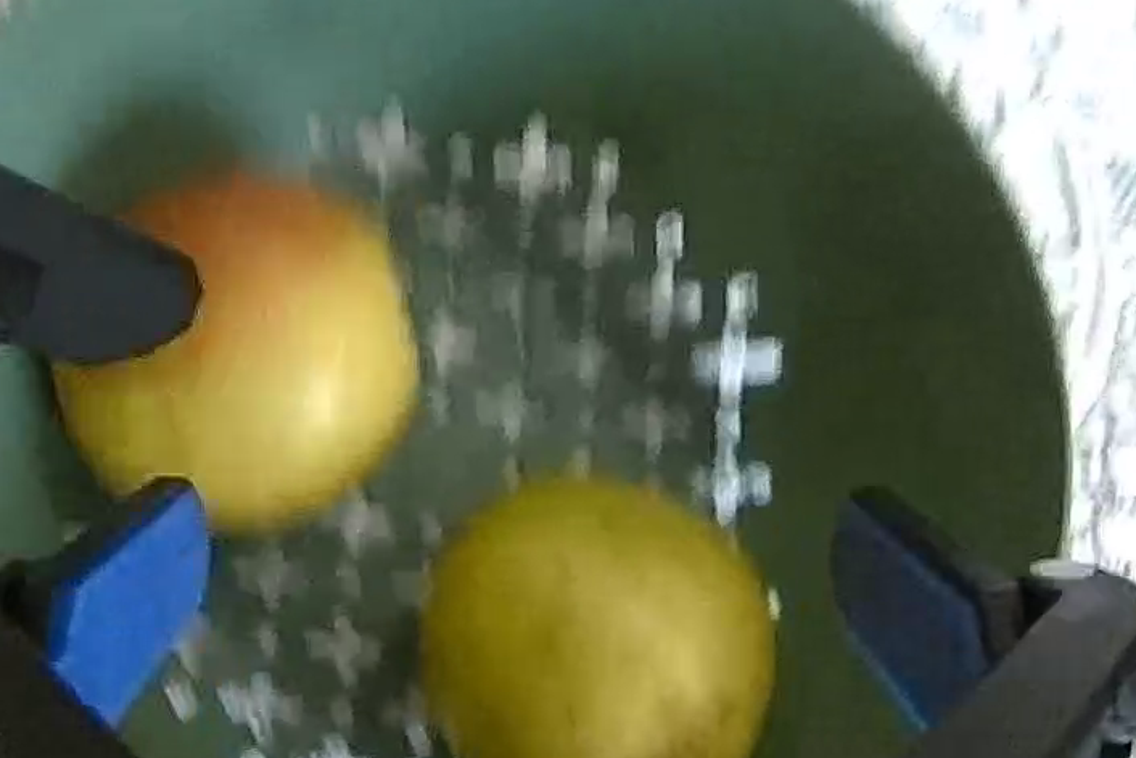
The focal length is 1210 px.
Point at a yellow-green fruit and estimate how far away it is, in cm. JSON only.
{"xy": [599, 634], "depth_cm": 18.5}
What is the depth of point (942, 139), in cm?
20.5
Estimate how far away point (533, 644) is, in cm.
18.6
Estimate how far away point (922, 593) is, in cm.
10.5
